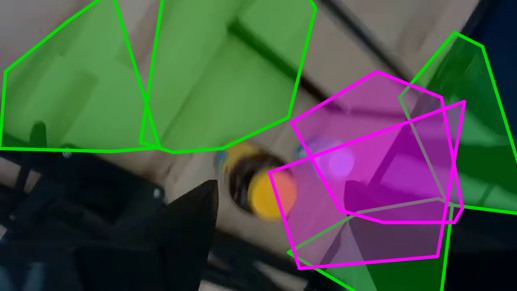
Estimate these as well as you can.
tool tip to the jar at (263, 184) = 6 inches
